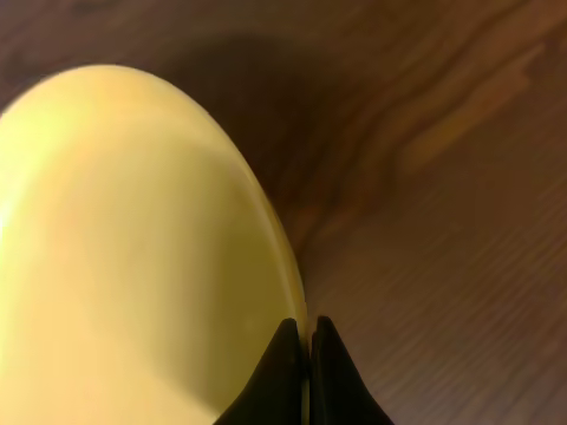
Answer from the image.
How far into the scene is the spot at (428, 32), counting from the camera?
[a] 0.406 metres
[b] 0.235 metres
b
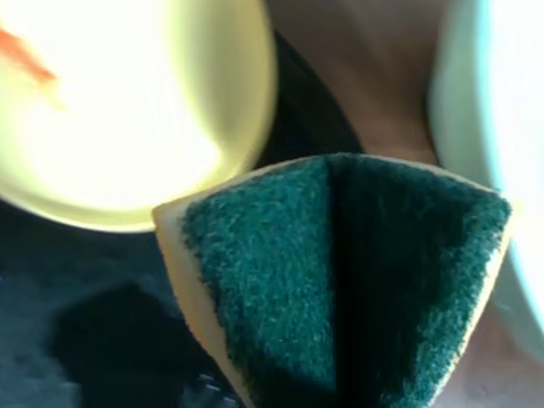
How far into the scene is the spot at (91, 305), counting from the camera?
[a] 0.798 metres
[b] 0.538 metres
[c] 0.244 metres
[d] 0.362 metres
c
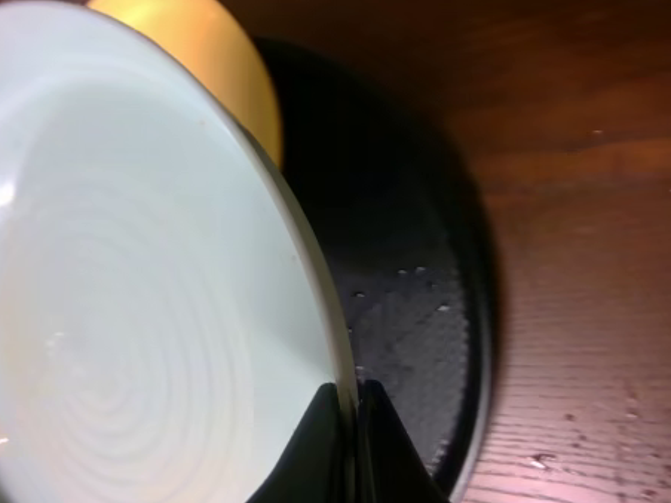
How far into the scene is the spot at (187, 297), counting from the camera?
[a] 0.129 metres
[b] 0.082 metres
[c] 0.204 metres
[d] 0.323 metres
a
